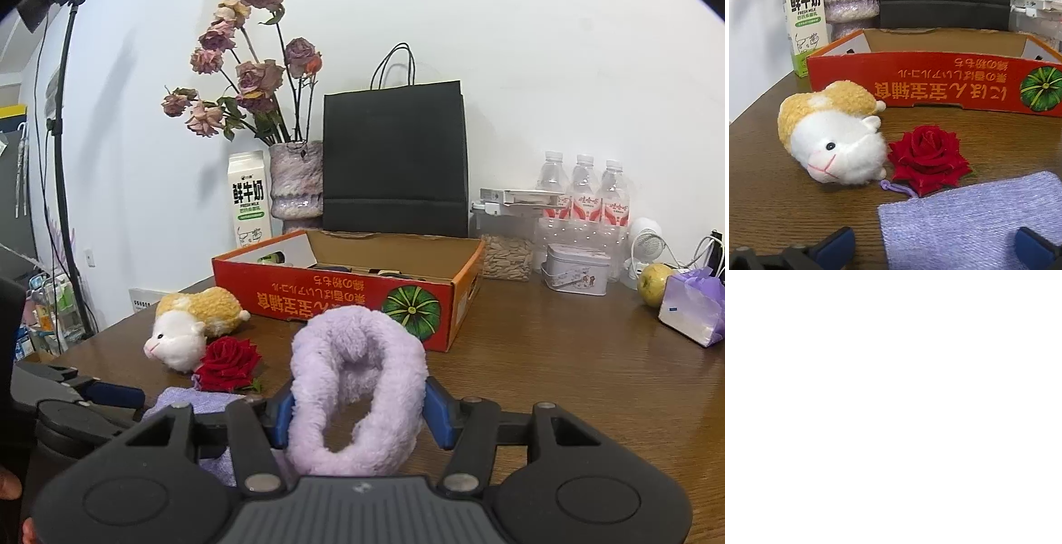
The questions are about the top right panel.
[request] Would you say the milk carton at column 806, row 20 sits under 20 cm away from the camera?
1) Yes
2) No
[reply] 2
[request] Work out how far the plush hamster at column 830, row 137 is from the camera's viewpoint.
1) 68.6 cm
2) 18.0 cm
3) 35.1 cm
4) 133.9 cm
[reply] 2
[request] Compute the norm of the vector from the brown desk at column 744, row 208 to the plush hamster at column 830, row 137.
1) 10.2 cm
2) 15.2 cm
[reply] 1
[request] The red fabric rose at column 928, row 159 — depth?
1) 8.4 cm
2) 18.1 cm
[reply] 2
[request] Need depth of the surface at column 906, row 44 from the camera.
1) 218.6 cm
2) 103.7 cm
3) 460.9 cm
4) 49.2 cm
[reply] 4
[request] What depth would a depth sensor at the camera report for the surface at column 853, row 170?
1) 33.9 cm
2) 9.3 cm
3) 17.7 cm
[reply] 3
